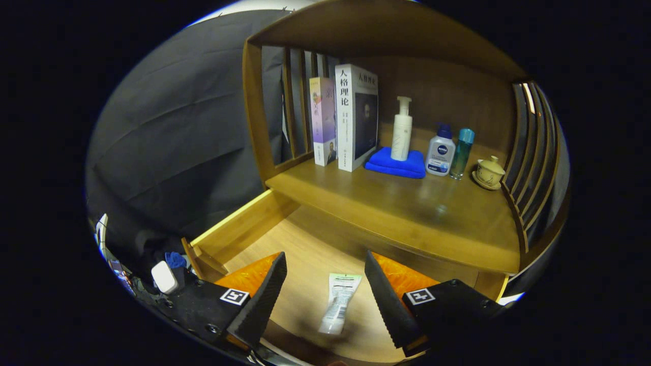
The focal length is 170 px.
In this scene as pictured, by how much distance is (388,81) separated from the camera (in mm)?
341

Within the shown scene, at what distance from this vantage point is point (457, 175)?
0.302m

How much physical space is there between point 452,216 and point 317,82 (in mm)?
377

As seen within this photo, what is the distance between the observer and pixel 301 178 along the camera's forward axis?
34.9 centimetres

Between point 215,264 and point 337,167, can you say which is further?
point 337,167

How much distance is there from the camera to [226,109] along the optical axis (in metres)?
0.620

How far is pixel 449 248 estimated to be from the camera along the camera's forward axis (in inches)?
6.41

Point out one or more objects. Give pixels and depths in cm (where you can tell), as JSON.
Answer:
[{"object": "folded blue cloth", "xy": [396, 163], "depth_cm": 33.2}, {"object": "wooden drawer", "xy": [244, 229], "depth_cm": 30.7}, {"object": "lidded cup", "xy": [489, 173]}, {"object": "small white tube", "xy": [338, 302], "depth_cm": 20.2}, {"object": "teal bottle", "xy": [462, 152], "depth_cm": 26.8}, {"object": "white pump bottle", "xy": [402, 129], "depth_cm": 32.5}]

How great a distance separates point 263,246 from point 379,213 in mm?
257

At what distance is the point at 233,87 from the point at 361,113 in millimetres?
744

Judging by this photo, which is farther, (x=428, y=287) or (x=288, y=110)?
(x=288, y=110)

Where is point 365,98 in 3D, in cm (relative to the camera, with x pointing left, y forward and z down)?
(-7.6, 29.9, -22.2)

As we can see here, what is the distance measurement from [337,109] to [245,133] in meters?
0.661

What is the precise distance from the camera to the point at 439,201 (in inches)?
9.77

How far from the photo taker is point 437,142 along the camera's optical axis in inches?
11.21

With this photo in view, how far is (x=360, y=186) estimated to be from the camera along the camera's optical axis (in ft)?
1.009

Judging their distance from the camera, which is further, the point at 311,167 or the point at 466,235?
the point at 311,167

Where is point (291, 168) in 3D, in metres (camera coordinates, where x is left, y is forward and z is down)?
(0.092, 0.392, -0.061)
